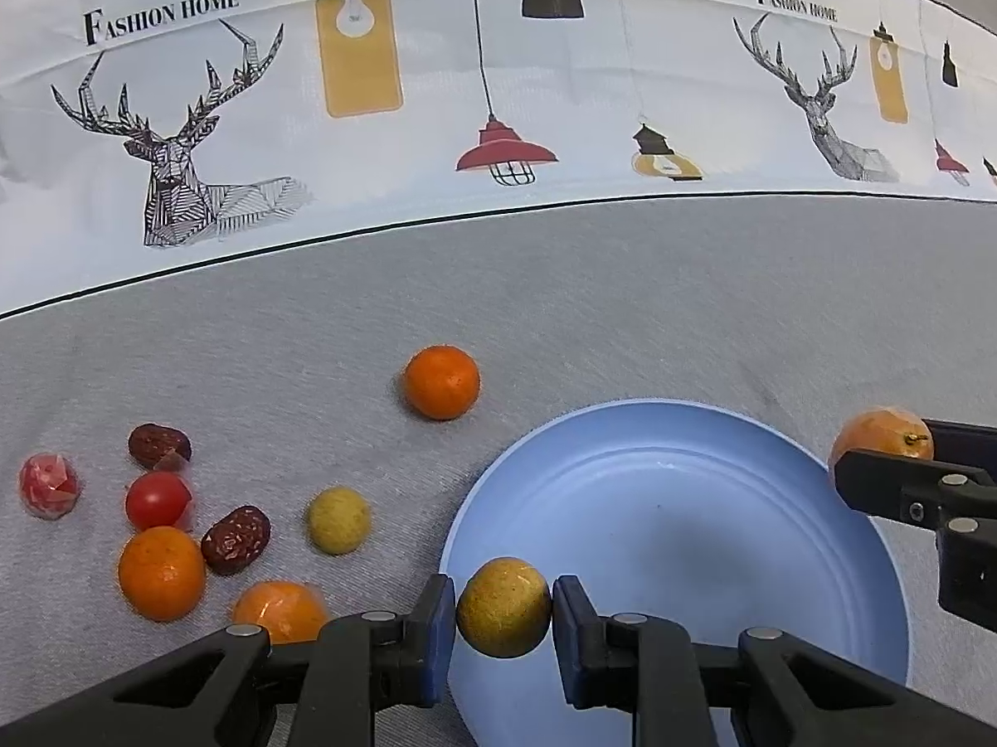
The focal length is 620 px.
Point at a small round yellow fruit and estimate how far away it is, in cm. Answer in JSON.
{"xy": [504, 610], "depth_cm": 13.8}
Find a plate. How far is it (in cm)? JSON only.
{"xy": [688, 513], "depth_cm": 27.1}
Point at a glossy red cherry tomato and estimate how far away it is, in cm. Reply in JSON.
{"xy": [158, 498], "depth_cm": 22.8}
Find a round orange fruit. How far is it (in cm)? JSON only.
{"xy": [162, 573], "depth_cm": 20.8}
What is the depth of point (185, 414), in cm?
28.5
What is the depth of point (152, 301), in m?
0.331
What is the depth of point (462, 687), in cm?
20.2
